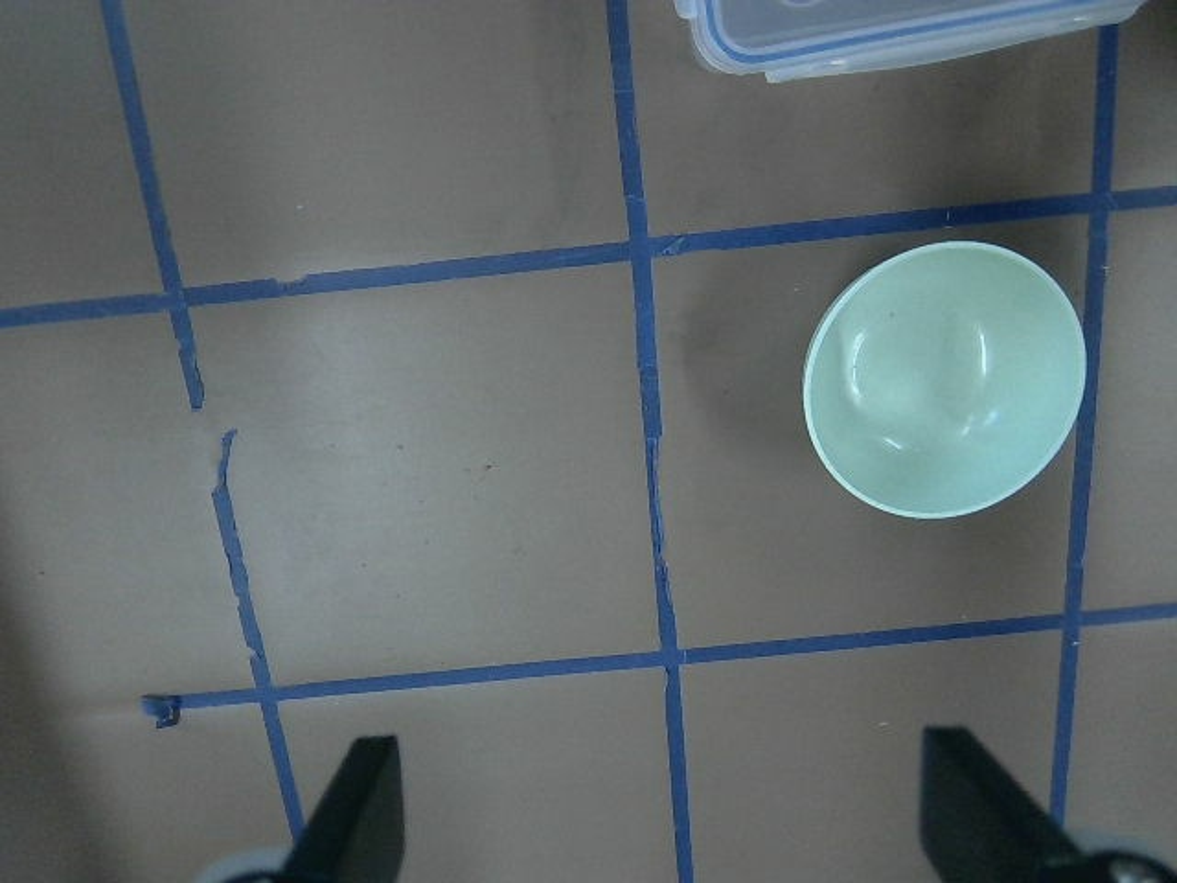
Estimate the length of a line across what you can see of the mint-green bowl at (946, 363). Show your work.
Physical size: about 13.5 cm
Edge pixels: (840, 482), (1047, 275)
Size in the image = sqrt((1047 - 840)^2 + (482 - 275)^2) = 293 px
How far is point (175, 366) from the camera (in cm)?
46.2
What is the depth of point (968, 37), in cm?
34.9
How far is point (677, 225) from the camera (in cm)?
44.3
